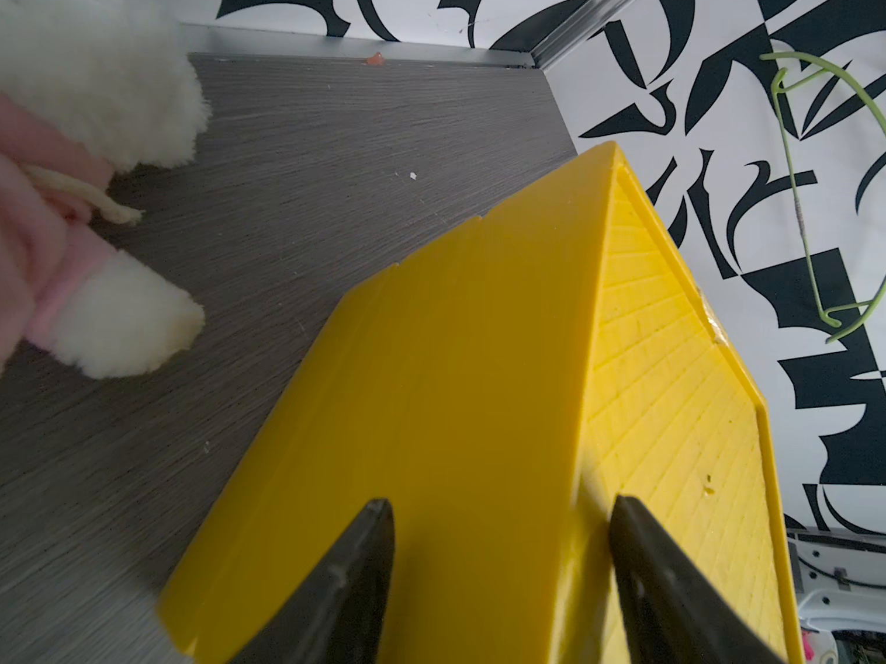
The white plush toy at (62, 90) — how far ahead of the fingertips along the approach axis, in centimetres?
9.9
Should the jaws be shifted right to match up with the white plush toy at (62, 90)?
no
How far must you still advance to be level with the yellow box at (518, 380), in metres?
0.025
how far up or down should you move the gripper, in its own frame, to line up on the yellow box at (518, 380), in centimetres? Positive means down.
-2.0
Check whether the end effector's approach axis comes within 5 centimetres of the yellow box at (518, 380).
yes
